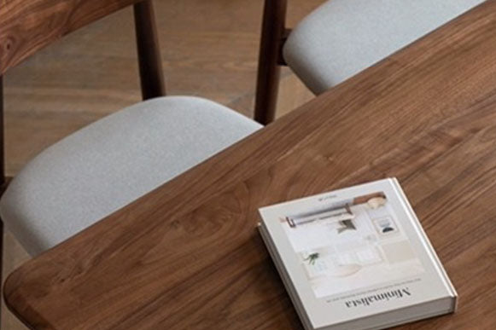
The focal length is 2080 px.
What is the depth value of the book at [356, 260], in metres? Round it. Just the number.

2.7

